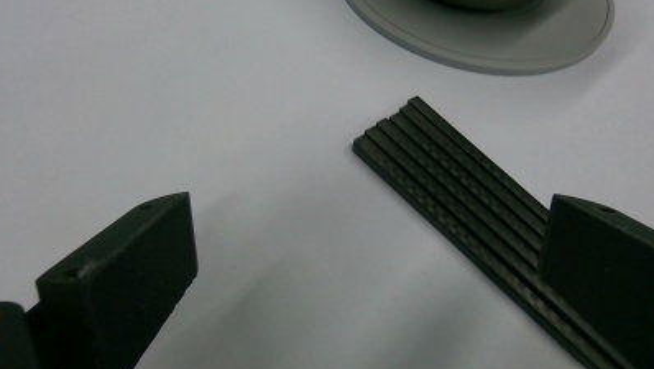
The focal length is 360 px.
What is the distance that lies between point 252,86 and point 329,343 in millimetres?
109

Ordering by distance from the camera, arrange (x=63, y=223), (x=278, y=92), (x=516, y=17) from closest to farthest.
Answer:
(x=63, y=223), (x=278, y=92), (x=516, y=17)

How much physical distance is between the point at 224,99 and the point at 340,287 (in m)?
0.093

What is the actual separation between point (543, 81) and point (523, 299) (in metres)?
0.109

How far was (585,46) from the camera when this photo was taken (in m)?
0.175

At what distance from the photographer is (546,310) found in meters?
0.115

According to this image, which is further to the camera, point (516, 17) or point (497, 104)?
point (516, 17)

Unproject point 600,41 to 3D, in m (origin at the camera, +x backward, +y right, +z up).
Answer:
(-0.178, 0.141, 0.074)

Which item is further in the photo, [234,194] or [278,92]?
[278,92]

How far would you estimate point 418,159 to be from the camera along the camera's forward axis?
138 mm

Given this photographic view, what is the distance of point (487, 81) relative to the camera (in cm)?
16.5

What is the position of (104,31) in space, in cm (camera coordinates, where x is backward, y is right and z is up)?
(-17.0, -10.6, 7.3)

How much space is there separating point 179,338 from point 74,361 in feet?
0.188

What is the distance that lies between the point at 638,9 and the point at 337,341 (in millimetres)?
249

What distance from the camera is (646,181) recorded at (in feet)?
0.471

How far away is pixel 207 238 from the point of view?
125 mm

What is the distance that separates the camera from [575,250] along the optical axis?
7.5 cm

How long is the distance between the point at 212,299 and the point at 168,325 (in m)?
0.015

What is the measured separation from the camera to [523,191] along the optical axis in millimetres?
133

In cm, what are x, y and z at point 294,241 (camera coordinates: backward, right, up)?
(-12.5, -1.1, -2.0)

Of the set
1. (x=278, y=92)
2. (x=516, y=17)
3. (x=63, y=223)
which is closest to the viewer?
(x=63, y=223)

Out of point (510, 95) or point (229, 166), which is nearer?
point (229, 166)

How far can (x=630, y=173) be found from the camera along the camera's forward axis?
0.476 ft
